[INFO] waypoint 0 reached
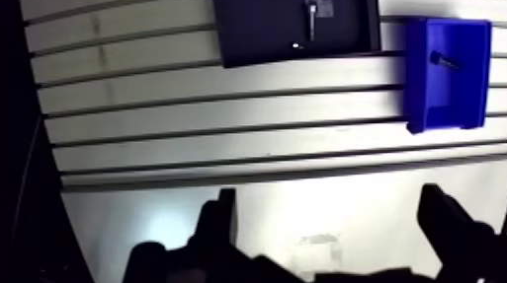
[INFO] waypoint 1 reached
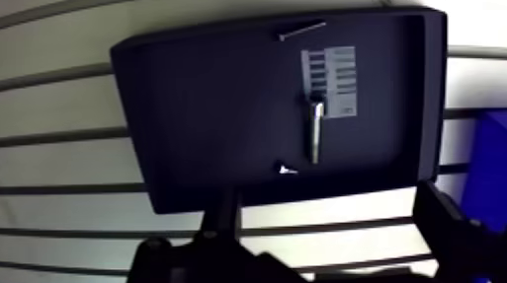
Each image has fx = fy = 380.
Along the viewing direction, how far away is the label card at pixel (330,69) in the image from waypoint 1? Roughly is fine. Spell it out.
two hundred forty-five millimetres
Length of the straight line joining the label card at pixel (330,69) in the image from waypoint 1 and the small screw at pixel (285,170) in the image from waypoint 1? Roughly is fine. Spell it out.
seventy-nine millimetres
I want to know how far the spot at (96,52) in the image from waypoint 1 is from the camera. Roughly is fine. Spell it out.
two hundred forty-six millimetres
